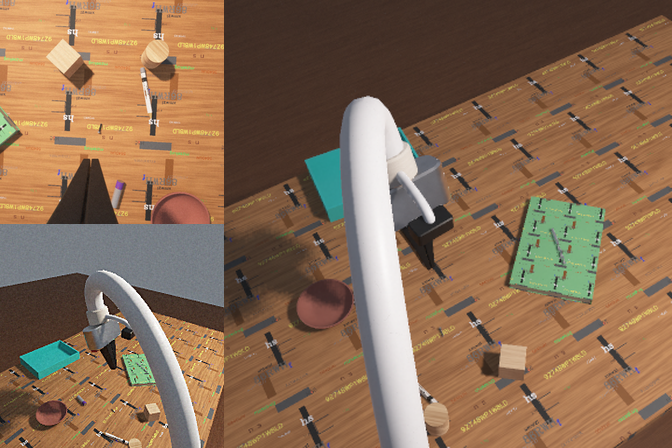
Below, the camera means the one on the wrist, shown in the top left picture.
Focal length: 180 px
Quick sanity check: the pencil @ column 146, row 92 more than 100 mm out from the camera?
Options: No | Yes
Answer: Yes
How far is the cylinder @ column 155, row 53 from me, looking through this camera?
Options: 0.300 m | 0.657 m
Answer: 0.300 m
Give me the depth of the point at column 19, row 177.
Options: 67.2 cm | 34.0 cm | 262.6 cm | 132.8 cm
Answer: 34.0 cm
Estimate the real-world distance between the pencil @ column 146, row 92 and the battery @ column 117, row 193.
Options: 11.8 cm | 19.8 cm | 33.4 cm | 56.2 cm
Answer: 19.8 cm
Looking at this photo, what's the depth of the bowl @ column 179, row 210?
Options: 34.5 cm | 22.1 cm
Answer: 34.5 cm
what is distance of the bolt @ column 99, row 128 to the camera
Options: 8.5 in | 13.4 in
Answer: 13.4 in
